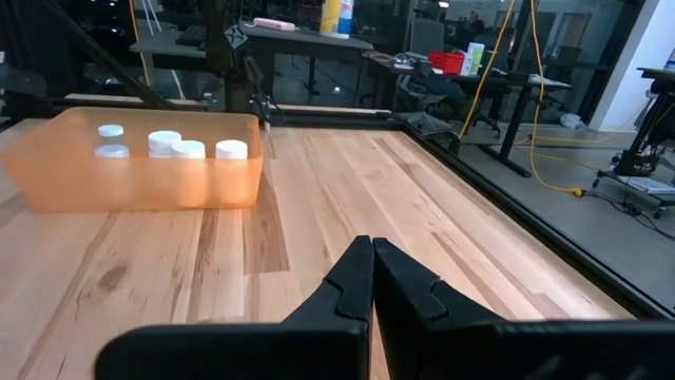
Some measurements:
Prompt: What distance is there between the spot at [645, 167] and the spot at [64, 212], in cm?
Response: 373.8

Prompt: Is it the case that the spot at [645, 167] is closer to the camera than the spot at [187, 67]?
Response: No

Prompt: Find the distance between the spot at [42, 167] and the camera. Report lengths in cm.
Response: 34.6

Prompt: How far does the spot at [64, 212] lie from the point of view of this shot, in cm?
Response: 37.5

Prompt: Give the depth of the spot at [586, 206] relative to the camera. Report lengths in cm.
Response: 254.4

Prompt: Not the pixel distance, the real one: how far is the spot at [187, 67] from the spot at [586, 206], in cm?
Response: 279.7

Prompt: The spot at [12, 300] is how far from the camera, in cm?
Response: 26.8

